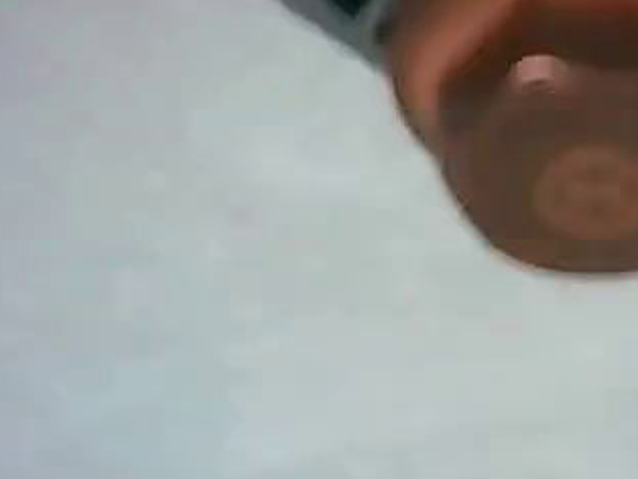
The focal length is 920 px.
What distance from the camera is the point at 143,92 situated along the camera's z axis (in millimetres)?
140

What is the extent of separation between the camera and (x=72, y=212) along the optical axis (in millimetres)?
146

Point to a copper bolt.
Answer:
(598, 102)

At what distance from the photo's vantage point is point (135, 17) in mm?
136

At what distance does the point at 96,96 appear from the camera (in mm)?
140
